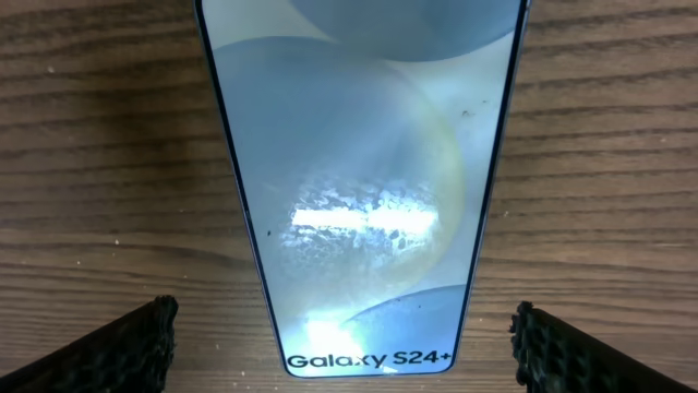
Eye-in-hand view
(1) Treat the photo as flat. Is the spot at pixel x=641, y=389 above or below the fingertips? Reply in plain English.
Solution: In the photo, the spot at pixel x=641, y=389 is below the fingertips.
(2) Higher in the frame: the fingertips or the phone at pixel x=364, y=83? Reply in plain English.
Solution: The phone at pixel x=364, y=83 is higher in the frame.
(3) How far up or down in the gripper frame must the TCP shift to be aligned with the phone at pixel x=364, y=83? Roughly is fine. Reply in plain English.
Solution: Roughly 2 in up.
